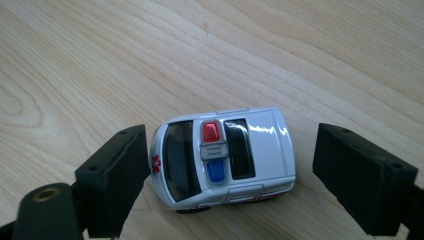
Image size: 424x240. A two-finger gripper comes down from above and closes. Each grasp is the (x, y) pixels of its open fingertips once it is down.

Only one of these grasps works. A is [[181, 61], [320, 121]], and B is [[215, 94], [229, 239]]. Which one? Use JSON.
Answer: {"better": "B", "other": "slips"}

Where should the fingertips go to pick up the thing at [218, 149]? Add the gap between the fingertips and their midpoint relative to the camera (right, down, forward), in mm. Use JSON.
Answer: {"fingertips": [[212, 101], [214, 231]], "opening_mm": 59, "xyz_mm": [1, 19, 100]}

